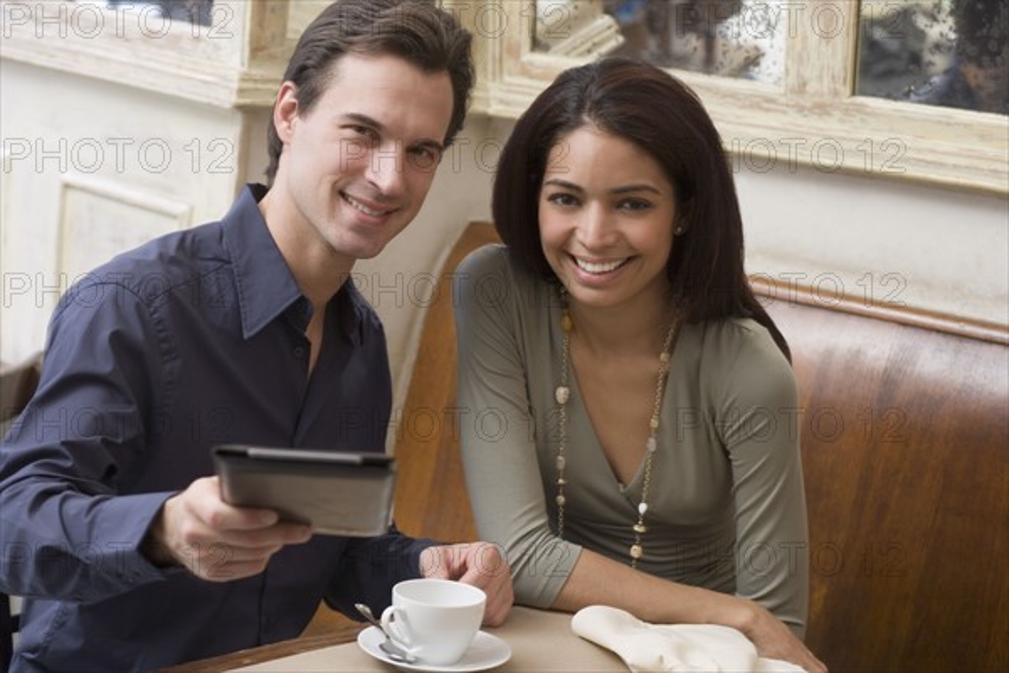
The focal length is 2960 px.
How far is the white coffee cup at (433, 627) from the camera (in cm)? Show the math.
Edges: (380, 621), (482, 621)
Real size parallel to the image plane: about 9.6 cm
Size in pixels = 482 - 380 = 102 px
Distance from the camera = focal length * real size / size in pixels = 2960 * 9.6 / 102 = 278.6 cm
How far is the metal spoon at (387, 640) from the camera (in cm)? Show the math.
Edges: (355, 603), (408, 662)
Real size parallel to the image plane: about 7.4 cm
Size in pixels = sqrt((408 - 355)^2 + (662 - 603)^2) = 79 px
Distance from the camera = focal length * real size / size in pixels = 2960 * 7.4 / 79 = 277.3 cm
